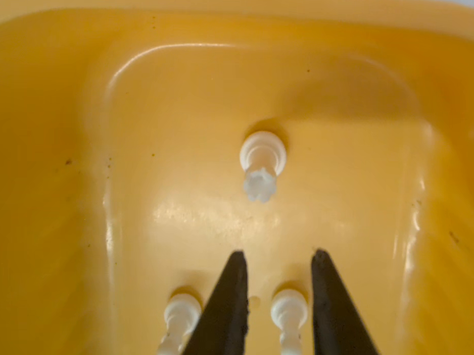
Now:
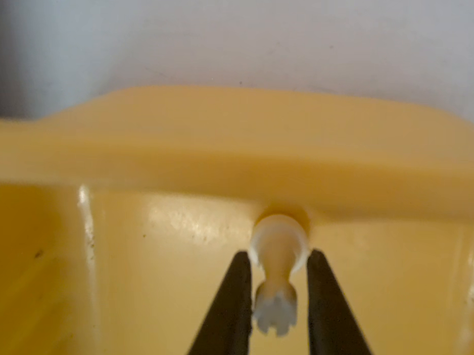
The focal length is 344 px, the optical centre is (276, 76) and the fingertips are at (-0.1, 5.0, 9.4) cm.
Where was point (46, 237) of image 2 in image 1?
[74, 151]
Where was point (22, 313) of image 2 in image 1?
[55, 209]
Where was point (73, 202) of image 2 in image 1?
[97, 126]
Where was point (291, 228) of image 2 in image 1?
[273, 141]
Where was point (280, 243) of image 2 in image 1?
[265, 150]
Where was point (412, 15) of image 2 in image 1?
out of view
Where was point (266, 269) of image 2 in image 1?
[252, 162]
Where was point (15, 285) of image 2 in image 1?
[51, 182]
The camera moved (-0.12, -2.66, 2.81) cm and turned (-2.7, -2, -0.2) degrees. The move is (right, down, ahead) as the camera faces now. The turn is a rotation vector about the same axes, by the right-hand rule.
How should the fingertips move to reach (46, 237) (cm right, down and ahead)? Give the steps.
Same point in image 1: (74, 151)
Lens distortion: small
Corrected for the turn = (74, 151) rotated by (2.7, 2, 0.2) degrees = (91, 132)
Parallax in y = 132 - 237 = -105 px
Pixels from centre = 132 - 76 = 56 px
Depth = (focal length * move down - pixels from centre * move ahead) / parallax = (344 * (-2.66) - 56 * 2.81) / (-105) = (-915.04 - 157.36) / (-105) = -1072.4 / (-105) = 10.2 cm
Right of the camera ≈ -6.8 cm
Down from the camera ≈ 4.5 cm
From the fingertips = (right, down, depth) - fingertips = (-6.8, 4.5, 10.2) - (-0.1, 5.0, 9.4) = (-6.7, -0.5, 0.8) cm
If I closed now, would that point be between the fingertips? no
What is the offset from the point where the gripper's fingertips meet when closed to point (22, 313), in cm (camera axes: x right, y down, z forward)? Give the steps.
Same point in image 1: (55, 209)
Lens distortion: small
Corrected for the turn = (55, 209) rotated by (2.7, 2, 0.2) degrees = (75, 187)
Parallax in y = 187 - 313 = -126 px
Pixels from centre = 187 - 76 = 111 px
Depth = (focal length * move down - pixels from centre * move ahead) / parallax = (344 * (-2.66) - 111 * 2.81) / (-126) = (-915.04 - 311.91) / (-126) = -1226.95 / (-126) = 9.7 cm
Right of the camera ≈ -7.2 cm
Down from the camera ≈ 6.4 cm
From the fingertips = (right, down, depth) - fingertips = (-7.2, 6.4, 9.7) - (-0.1, 5.0, 9.4) = (-7.1, 1.4, 0.3) cm
If I closed now, would that point be between the fingertips? no
